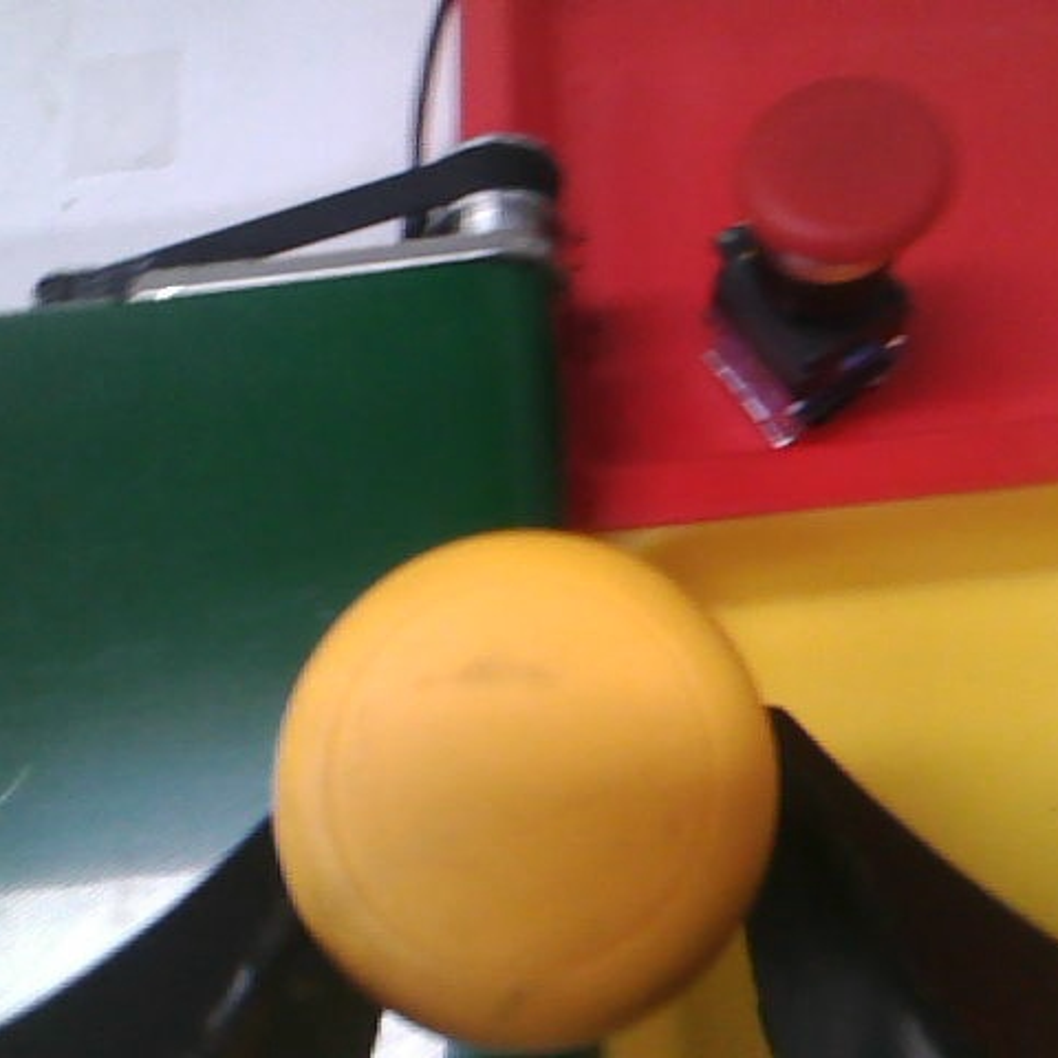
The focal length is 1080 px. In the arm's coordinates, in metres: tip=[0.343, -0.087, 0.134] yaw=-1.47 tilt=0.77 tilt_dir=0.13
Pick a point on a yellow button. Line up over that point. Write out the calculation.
Yellow button: at (525, 814)
Where the gripper would land: (583, 801)
Offset right in the picture ≈ -0.004 m
Offset up in the picture ≈ -0.006 m
Picture right, in the arm's axes = (cos(yaw), sin(yaw)) = (cos(-1.47), sin(-1.47)) = (0.101, -0.995)
Picture up, in the arm's axes = (-sin(yaw), cos(yaw)) = (0.995, 0.101)
Move = offset right · picture right + offset up · picture up = -0.004 · (0.101, -0.995) + (-0.006) · (0.995, 0.101) = (-0.006, 0.003) m
New position = tip + move = (0.343, -0.087) + (-0.006, 0.003) = (0.337, -0.084) m
Length of the move = √((-0.006)² + 0.003²) = 0.007 m
Lined up before the move (within 0.02 m)? 0.007 < 0.02, so yes
